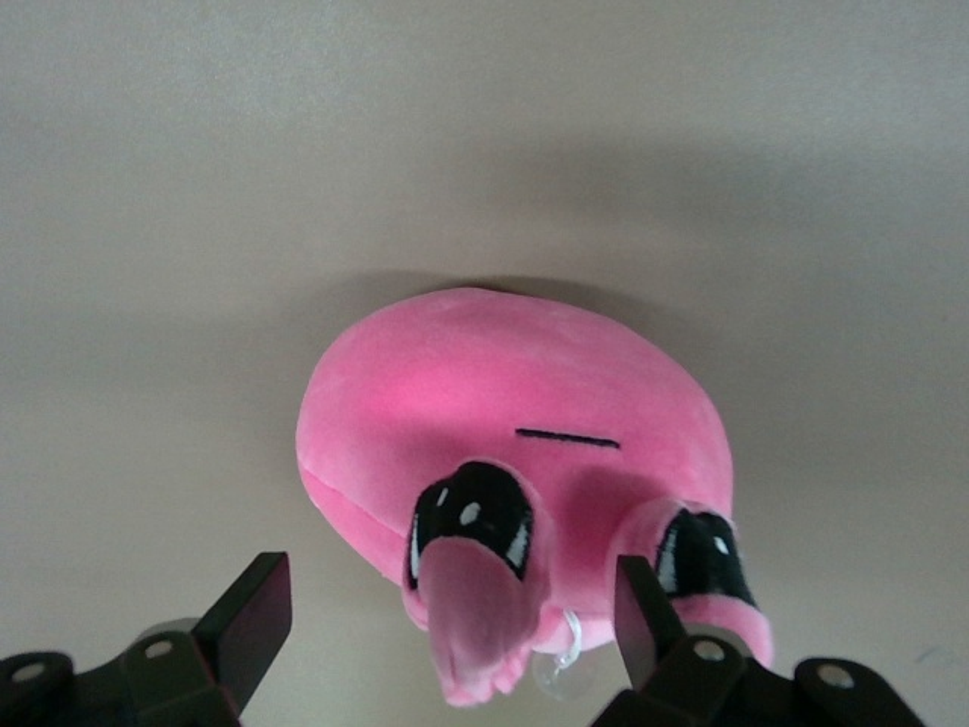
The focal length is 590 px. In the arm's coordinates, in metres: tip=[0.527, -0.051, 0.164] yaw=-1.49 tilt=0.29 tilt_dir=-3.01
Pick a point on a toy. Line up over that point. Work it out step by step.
Toy: at (500, 443)
Where the gripper would land: (452, 591)
Error right in the image: about 0.015 m
Error up in the image: about 0.025 m
Image right, in the arm's axes = (cos(yaw), sin(yaw)) = (cos(-1.49), sin(-1.49)) = (0.081, -0.997)
Image up, in the arm's axes = (-sin(yaw), cos(yaw)) = (0.997, 0.081)
Move = error right * image right + error up * image up = 0.015 * (0.081, -0.997) + 0.025 * (0.997, 0.081) = (0.026, -0.013) m
New position = tip + move = (0.527, -0.051) + (0.026, -0.013) = (0.553, -0.064) m
Length of the move = sqrt(0.026^2 + (-0.013)^2) = 0.029 m
Lined up already (within 0.02 m)? 0.029 >= 0.02, so no
